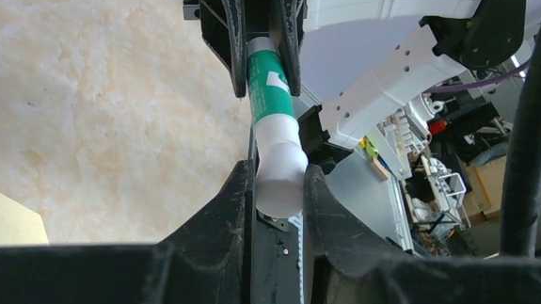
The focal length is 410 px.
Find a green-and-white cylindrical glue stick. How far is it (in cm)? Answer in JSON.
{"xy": [282, 157], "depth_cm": 14.2}
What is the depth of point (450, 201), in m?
3.165
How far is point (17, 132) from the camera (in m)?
0.374
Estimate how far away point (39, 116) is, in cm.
40.0
